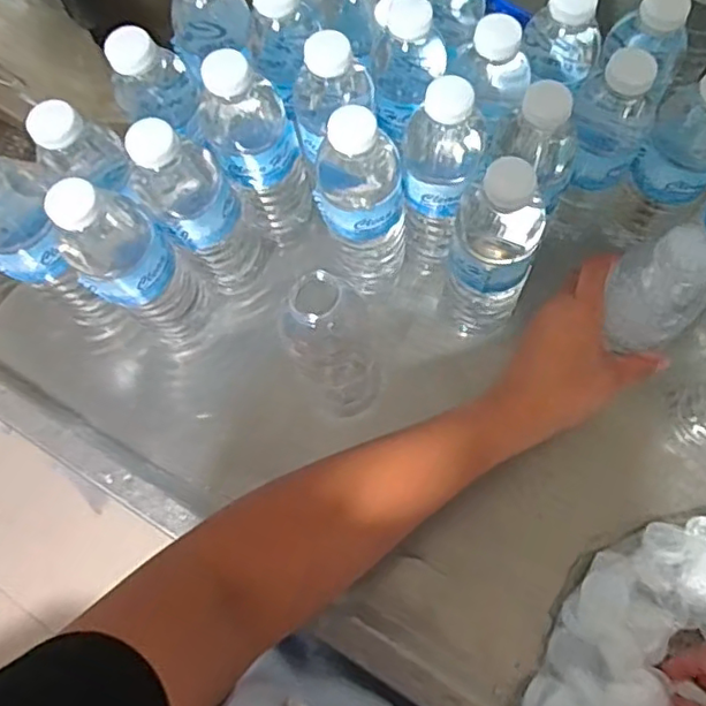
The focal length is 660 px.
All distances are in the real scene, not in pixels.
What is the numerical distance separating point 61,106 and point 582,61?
1.167 ft

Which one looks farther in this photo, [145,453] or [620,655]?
[145,453]

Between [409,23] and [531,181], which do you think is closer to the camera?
[531,181]

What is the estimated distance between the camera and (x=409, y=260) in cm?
58.5

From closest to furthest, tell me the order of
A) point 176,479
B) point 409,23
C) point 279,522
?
point 279,522, point 409,23, point 176,479

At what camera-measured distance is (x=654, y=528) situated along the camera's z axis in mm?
507

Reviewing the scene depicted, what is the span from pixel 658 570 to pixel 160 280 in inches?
16.46

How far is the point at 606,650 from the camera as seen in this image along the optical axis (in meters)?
0.47

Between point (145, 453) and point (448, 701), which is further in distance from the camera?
point (145, 453)

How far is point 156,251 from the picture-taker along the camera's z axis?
1.529 ft

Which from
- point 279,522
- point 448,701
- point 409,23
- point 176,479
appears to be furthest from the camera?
point 176,479

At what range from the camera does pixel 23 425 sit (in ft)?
1.89

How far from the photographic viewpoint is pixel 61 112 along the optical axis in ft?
1.39

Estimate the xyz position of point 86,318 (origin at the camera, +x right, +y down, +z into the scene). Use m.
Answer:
(-0.235, -0.032, 0.605)

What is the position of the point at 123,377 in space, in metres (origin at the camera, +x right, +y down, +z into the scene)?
(-0.199, 0.019, 0.597)

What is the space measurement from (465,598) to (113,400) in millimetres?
333

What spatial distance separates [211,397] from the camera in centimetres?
58.7

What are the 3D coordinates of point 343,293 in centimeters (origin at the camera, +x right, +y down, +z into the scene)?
(-0.8, -5.4, 58.9)

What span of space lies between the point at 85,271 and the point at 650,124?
1.328 feet

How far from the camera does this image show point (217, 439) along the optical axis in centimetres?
56.9

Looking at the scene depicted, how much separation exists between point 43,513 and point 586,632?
128.3 cm

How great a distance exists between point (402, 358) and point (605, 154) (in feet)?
0.76

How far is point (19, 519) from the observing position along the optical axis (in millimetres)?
1473
